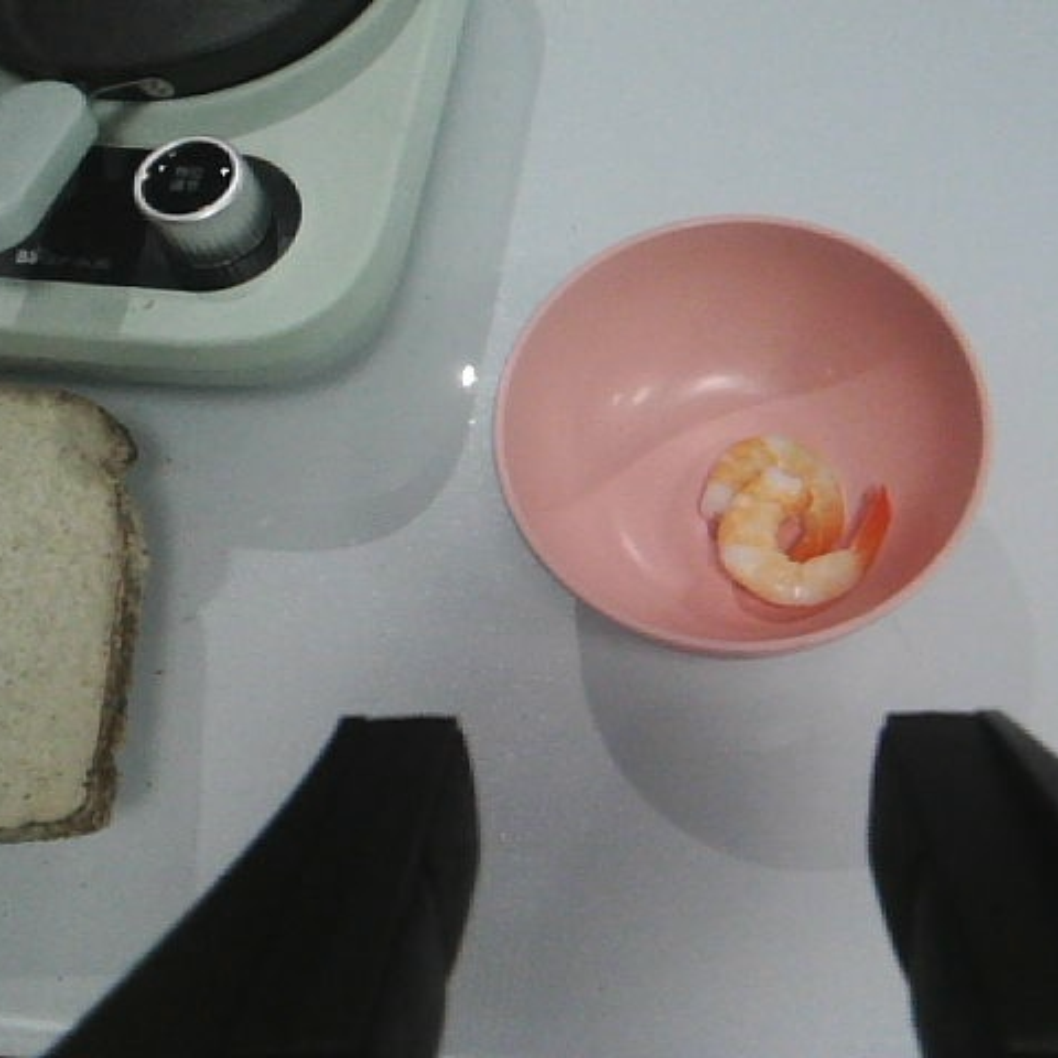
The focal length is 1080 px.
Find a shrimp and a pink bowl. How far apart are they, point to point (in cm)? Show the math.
Shrimp: at (787, 521), depth ≈ 33.3 cm
Pink bowl: at (609, 351), depth ≈ 33.9 cm
Offset in the image plane ≈ 7.6 cm
Depth offset = 33.9 - 33.3 = 0.6 cm
Total distance = √(offset in the image plane² + depth offset²) = √(7.6² + 0.6²) = 7.6 cm
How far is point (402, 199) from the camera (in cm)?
34.6
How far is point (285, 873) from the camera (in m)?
0.088
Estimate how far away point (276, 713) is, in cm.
33.2
